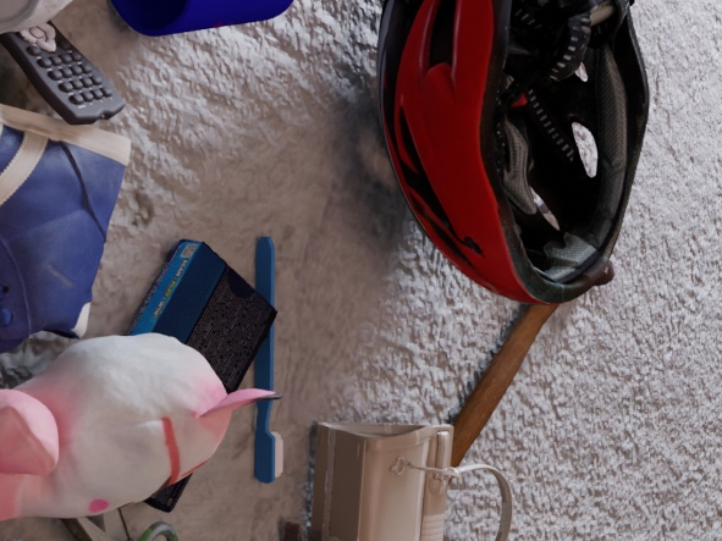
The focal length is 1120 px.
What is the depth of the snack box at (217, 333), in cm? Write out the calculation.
Endpoints: (259, 294), (145, 503)
Actual span ≈ 14.6 cm
Span in pixels = sqrt((259 - 145)^2 + (503 - 294)^2) = 238 px
Depth = focal length * actual span / span in pixels = 1120 * 14.6 / 238 = 68.7 cm
